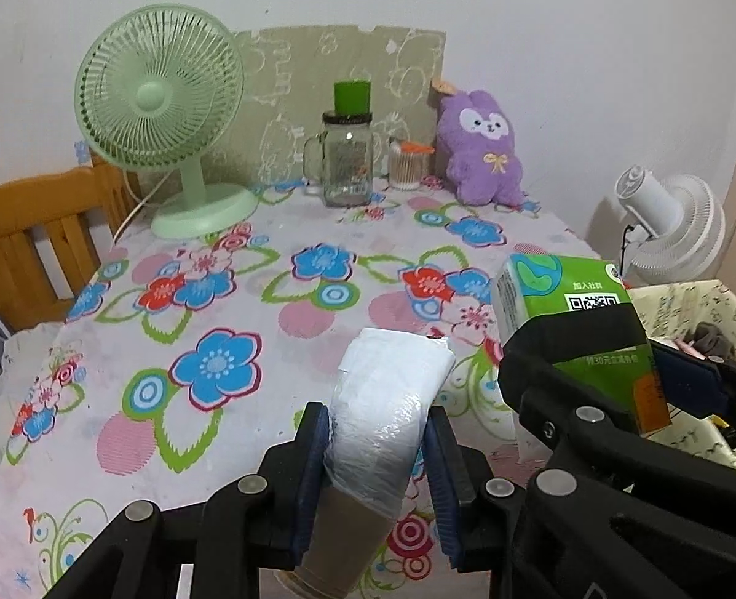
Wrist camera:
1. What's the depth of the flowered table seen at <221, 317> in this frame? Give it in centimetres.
Looks like 35.8 centimetres.
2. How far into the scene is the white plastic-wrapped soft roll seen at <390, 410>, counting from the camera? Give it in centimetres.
The white plastic-wrapped soft roll seen at <390, 410> sits about 11.1 centimetres away.
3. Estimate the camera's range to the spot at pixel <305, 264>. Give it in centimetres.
It's 43.4 centimetres away.
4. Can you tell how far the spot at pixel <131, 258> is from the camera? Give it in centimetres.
45.3 centimetres.
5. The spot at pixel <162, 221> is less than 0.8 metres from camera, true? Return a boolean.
True
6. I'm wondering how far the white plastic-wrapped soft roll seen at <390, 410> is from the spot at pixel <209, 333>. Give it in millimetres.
roughly 276 millimetres
